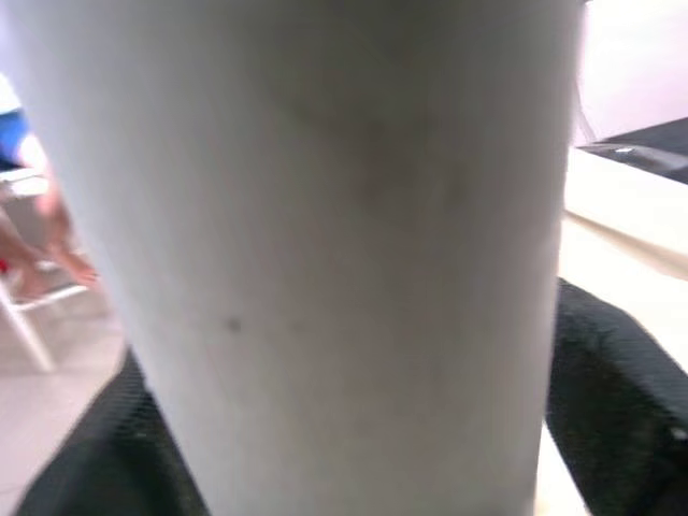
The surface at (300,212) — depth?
approximately 4.0 centimeters

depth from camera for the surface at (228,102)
approximately 3.7 centimeters

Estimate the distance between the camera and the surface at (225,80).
approximately 3.6 centimeters

